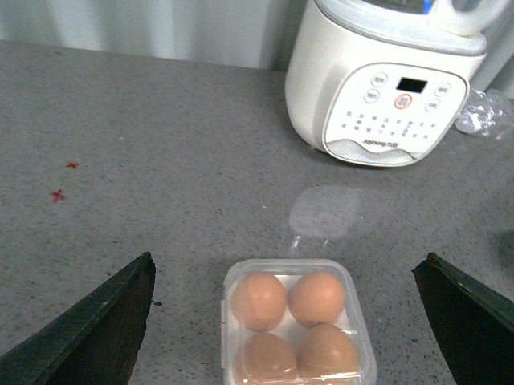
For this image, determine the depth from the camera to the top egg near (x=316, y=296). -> About 9.4 in.
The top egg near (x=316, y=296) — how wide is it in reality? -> About 1.7 in.
